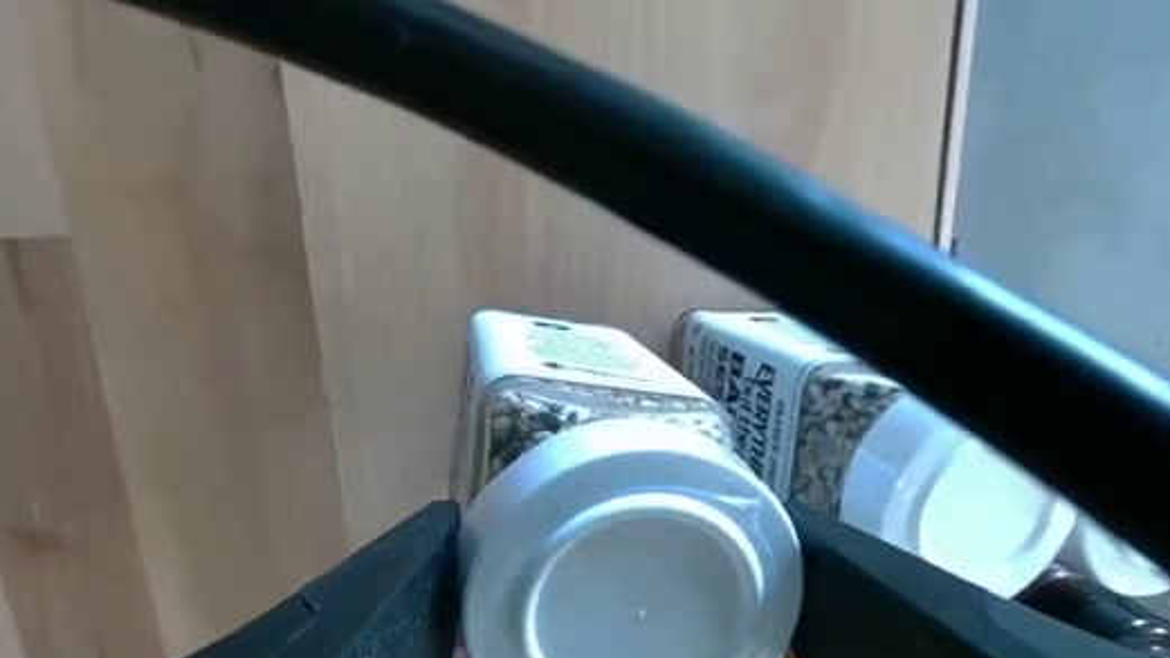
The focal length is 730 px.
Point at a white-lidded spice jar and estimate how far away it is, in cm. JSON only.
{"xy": [861, 457], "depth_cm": 13.4}
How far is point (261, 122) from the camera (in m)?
0.224
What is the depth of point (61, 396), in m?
0.232
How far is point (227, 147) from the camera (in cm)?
22.3
